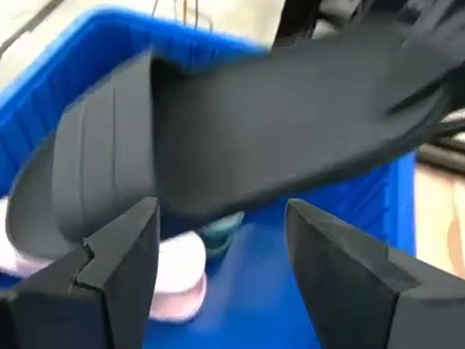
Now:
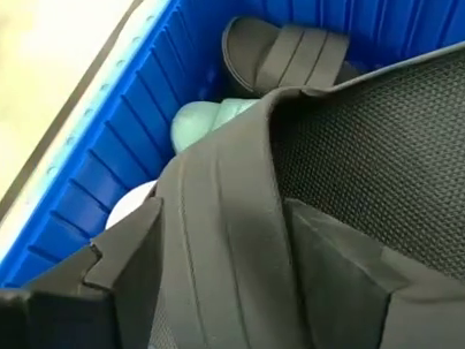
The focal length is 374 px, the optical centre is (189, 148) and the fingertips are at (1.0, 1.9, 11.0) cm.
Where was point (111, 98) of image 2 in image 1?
[4, 109]
